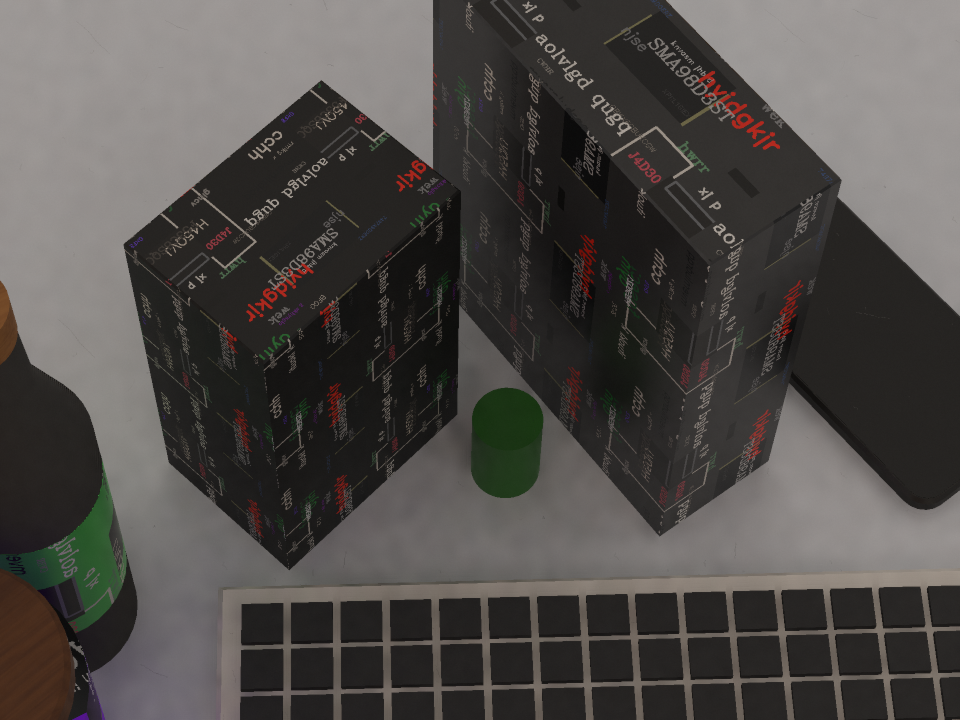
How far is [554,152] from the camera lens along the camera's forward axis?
85.0 centimetres

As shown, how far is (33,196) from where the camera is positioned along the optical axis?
1047 millimetres

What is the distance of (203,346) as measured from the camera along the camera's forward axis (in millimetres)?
852

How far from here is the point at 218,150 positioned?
1.061 m

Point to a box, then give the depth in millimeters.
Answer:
(630,233), 833 millimeters

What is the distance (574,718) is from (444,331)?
15.4 cm

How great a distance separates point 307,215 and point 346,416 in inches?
3.65

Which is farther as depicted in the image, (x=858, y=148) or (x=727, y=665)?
(x=858, y=148)

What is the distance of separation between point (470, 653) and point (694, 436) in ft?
0.393

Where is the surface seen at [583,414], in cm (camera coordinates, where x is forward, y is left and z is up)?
(96.9, -4.1, -2.2)

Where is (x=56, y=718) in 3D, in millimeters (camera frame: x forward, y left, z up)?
(779, 135, -115)

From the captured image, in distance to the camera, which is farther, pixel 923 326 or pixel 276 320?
pixel 923 326

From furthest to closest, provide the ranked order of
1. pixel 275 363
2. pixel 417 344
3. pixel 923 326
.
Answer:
pixel 923 326 > pixel 417 344 > pixel 275 363

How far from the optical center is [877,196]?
105.4 centimetres

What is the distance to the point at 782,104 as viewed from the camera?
1.078 meters

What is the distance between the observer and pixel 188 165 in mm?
1057

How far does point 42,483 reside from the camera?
812mm

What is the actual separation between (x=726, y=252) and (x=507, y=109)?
0.370ft
